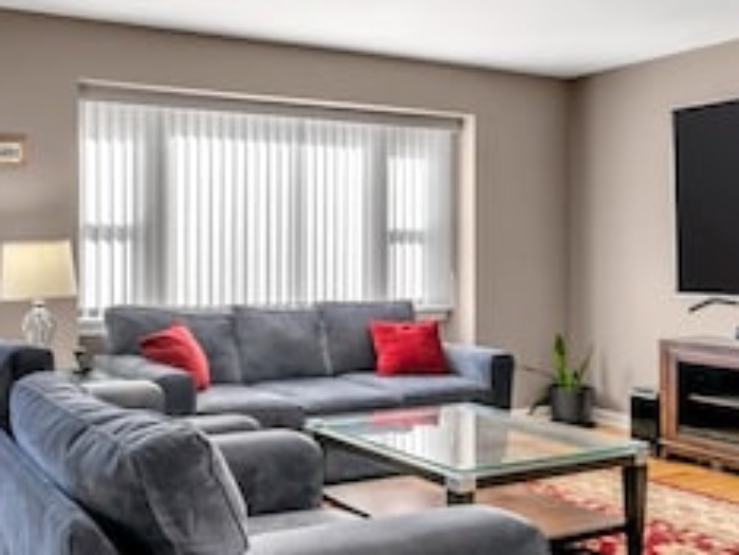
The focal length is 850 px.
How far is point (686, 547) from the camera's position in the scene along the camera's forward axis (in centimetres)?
365

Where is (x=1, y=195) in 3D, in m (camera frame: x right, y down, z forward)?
(-1.84, -0.42, 3.95)

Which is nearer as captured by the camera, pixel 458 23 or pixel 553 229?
pixel 458 23

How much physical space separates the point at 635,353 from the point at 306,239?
228 cm

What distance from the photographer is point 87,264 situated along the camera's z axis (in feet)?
14.4

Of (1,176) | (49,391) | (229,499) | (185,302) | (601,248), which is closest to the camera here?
(229,499)

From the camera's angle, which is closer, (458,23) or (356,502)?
(356,502)

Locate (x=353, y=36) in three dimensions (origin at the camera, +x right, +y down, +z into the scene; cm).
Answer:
(-13, -139, 498)

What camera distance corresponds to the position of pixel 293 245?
524 centimetres

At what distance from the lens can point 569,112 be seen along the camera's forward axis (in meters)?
6.46

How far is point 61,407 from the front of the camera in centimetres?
166

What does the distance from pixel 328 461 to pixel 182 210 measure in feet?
5.68

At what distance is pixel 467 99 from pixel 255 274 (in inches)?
75.9

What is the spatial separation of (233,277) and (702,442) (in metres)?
2.65

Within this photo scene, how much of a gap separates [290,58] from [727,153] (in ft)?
7.89

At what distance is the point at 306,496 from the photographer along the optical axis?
2.63 meters

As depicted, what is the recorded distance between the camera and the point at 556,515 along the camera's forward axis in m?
3.58

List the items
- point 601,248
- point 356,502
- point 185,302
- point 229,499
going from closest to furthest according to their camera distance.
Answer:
point 229,499 < point 356,502 < point 185,302 < point 601,248

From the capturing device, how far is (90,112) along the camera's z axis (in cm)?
438

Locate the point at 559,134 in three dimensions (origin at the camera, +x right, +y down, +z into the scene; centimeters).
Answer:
(124, -101, 642)

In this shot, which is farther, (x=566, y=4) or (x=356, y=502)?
(x=566, y=4)

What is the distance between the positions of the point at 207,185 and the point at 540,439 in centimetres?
239

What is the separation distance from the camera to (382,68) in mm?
5484
